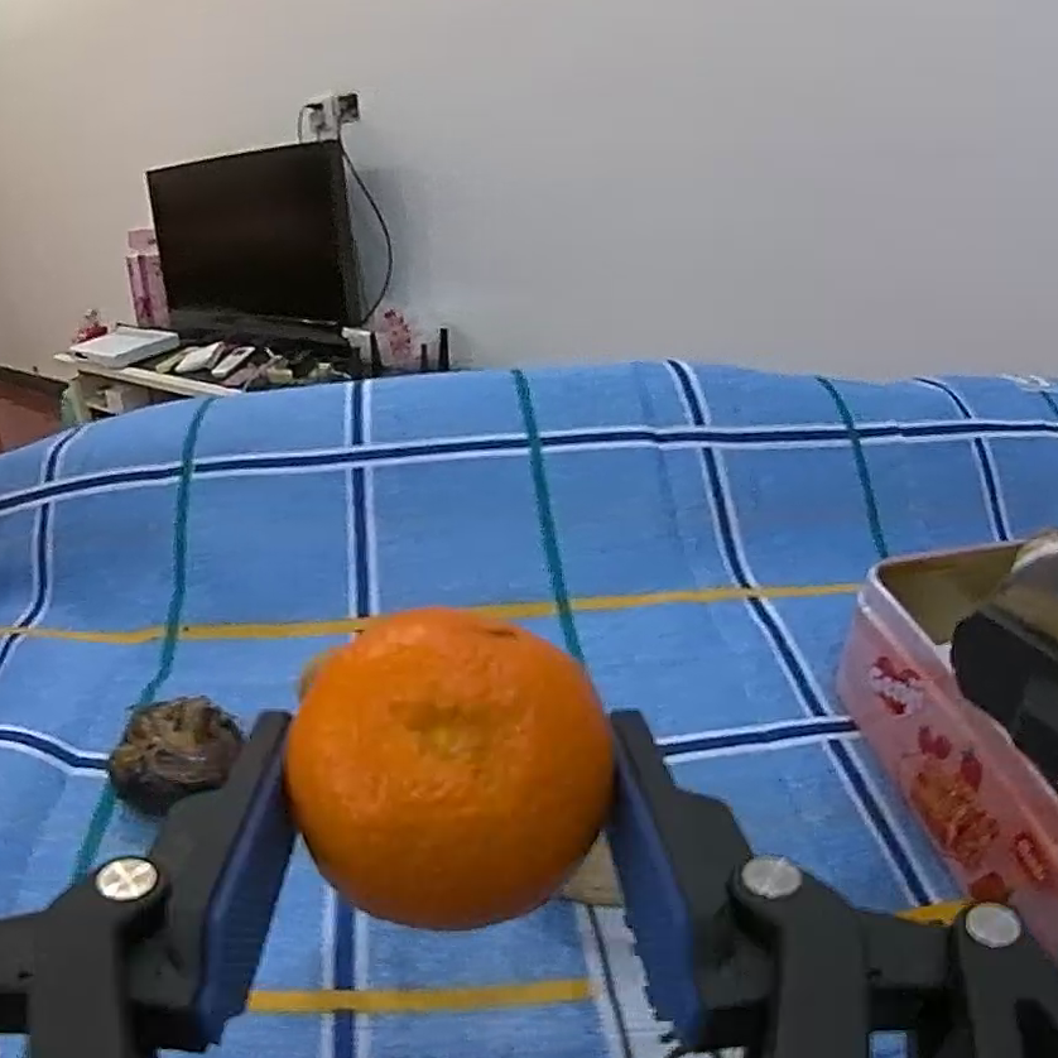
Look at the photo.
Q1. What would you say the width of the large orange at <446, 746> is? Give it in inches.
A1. 1.7 inches

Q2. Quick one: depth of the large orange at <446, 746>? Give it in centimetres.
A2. 9.3 centimetres

